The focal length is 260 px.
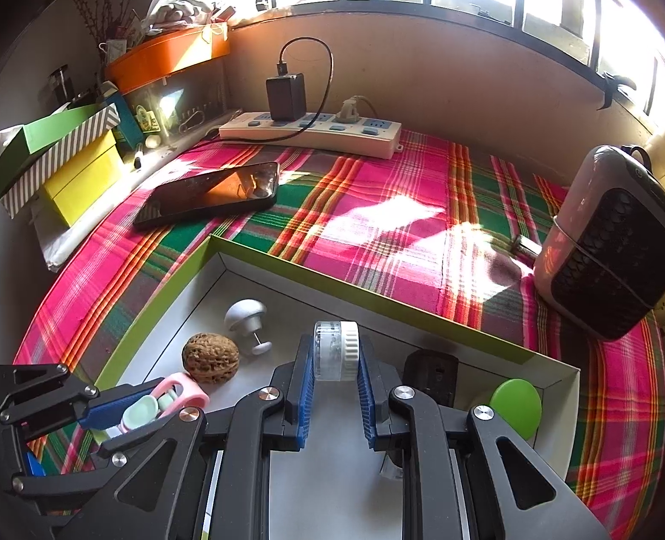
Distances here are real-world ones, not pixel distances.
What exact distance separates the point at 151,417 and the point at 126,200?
0.312 m

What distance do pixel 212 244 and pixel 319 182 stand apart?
131 mm

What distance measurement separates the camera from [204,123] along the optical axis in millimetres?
420

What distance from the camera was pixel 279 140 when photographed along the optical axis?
306 millimetres

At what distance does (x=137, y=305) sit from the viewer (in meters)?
0.165

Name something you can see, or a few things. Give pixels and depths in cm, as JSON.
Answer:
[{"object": "brown walnut", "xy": [211, 362], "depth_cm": 11.6}, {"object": "black phone", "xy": [211, 194], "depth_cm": 22.9}, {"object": "green disc", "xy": [515, 407], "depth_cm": 8.7}, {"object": "charger", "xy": [286, 97], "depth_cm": 28.1}, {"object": "shallow green-rimmed box", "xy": [347, 292], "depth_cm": 13.3}, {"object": "white mushroom-shaped knob", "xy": [246, 320], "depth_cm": 13.3}]

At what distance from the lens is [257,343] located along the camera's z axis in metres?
0.143

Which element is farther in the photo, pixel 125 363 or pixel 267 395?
pixel 125 363

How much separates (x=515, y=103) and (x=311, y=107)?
13.75 inches

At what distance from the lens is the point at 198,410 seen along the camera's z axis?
6.6cm

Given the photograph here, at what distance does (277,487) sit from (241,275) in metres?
0.136

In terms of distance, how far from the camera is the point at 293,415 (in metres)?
0.070

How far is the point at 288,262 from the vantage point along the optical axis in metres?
0.138

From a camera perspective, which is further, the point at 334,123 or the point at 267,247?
the point at 334,123

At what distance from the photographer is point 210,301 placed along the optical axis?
16.3 cm

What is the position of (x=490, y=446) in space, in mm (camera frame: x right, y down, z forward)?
(42, 47, 49)

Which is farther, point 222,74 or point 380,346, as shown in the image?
point 222,74

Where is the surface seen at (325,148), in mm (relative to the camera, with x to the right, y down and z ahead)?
(-8, -148, 296)
